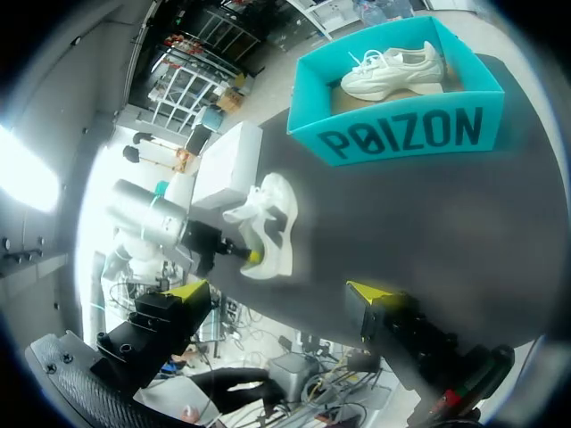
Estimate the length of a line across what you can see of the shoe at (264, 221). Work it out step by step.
Actual size ≈ 24.2 cm
Opposite edges: (253, 186), (281, 275)
Apparent size = sqrt((281 - 253)^2 + (275 - 186)^2) = 93 px
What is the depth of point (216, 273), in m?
0.74
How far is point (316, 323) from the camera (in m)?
0.38
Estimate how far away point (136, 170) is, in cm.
338.1
